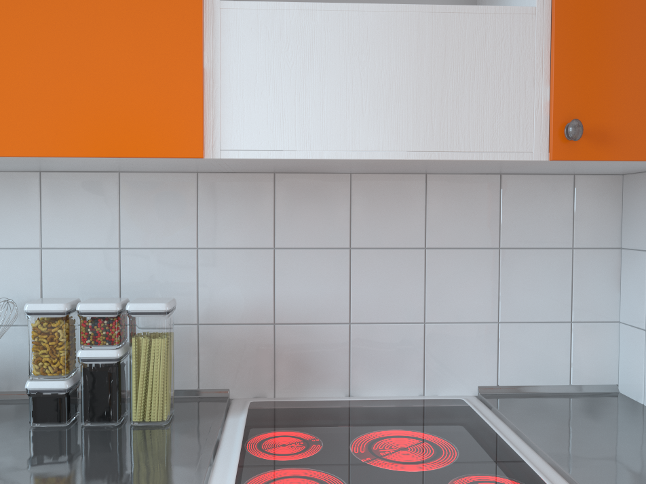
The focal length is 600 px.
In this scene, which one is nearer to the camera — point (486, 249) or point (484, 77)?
point (484, 77)

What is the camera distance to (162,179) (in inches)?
56.9

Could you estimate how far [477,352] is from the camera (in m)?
1.52

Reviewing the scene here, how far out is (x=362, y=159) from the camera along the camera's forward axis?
113 centimetres

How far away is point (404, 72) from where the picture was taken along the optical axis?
3.70 ft

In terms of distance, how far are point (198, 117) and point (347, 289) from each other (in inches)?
23.5

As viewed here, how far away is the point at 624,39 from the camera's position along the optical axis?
3.74ft

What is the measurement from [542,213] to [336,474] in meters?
0.85

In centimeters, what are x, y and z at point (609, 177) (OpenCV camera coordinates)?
(72, -16, 152)

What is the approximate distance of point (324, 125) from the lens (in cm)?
112

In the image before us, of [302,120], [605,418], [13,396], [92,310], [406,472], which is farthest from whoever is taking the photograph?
[13,396]

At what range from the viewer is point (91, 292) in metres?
1.45

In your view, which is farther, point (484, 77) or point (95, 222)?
point (95, 222)

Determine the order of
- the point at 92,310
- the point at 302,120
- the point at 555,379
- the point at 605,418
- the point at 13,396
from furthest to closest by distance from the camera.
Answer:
the point at 555,379, the point at 13,396, the point at 605,418, the point at 92,310, the point at 302,120

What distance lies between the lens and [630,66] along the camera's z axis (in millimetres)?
1141

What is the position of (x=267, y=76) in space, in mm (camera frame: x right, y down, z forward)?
(-104, -306, 1109)

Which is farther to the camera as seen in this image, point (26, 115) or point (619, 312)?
point (619, 312)

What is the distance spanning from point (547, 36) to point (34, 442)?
126cm

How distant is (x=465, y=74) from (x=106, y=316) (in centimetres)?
87

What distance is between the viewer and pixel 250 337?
1476mm

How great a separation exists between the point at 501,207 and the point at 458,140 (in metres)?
0.43

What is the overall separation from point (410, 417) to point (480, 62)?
76 centimetres

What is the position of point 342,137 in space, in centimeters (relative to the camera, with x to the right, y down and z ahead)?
(4, -20, 112)
